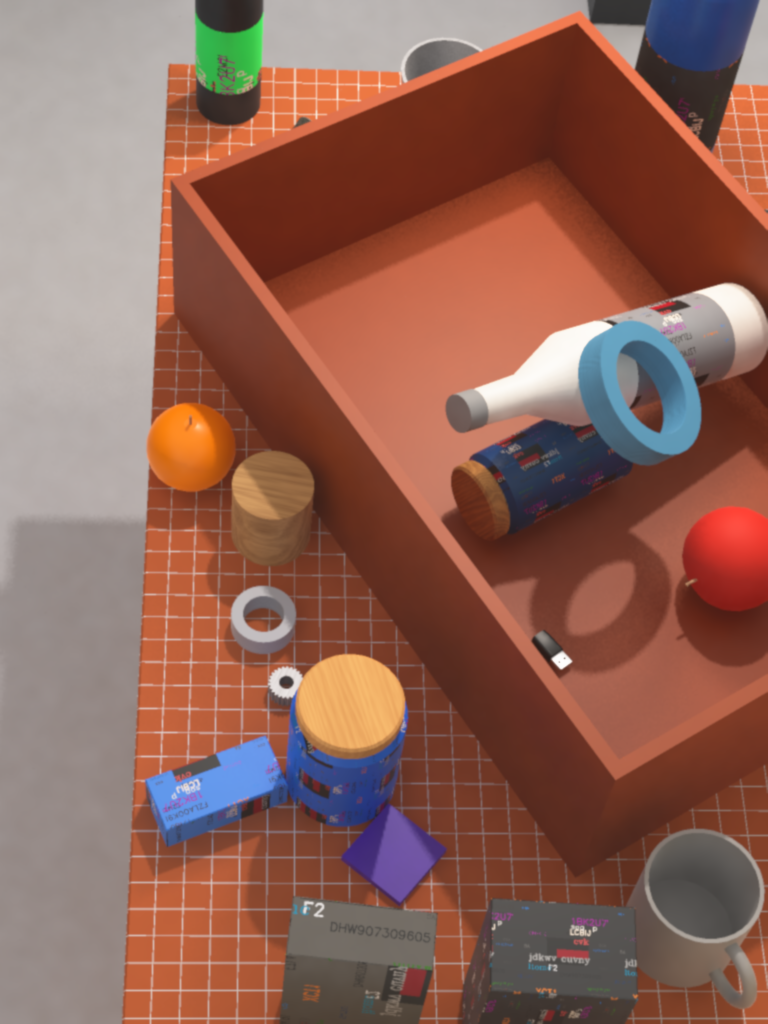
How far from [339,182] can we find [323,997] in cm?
70.9

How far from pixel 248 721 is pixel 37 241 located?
1.19 m

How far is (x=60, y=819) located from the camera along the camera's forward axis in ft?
6.86

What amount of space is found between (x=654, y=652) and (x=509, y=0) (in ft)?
4.99

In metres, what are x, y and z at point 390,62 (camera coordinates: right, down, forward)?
(0.009, -0.624, 2.728)

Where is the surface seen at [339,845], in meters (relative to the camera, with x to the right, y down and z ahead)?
(-0.033, 0.244, 1.442)

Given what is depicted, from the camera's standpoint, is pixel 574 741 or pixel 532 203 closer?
pixel 574 741

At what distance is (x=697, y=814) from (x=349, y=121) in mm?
620

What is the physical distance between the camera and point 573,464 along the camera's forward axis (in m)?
1.56

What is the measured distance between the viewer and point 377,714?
1.36 metres

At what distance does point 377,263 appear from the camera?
1.74 m

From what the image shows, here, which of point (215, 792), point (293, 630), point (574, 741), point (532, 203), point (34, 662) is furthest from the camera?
point (34, 662)

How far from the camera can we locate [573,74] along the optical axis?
172.0cm

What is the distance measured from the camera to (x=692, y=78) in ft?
5.54

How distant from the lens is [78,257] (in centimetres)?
250.2

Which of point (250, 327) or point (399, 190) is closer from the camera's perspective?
point (250, 327)

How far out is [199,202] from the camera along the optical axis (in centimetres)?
154.0

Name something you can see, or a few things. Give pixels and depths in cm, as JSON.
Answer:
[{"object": "box", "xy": [216, 790], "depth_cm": 142.4}, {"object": "tile", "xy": [393, 854], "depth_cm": 143.3}]
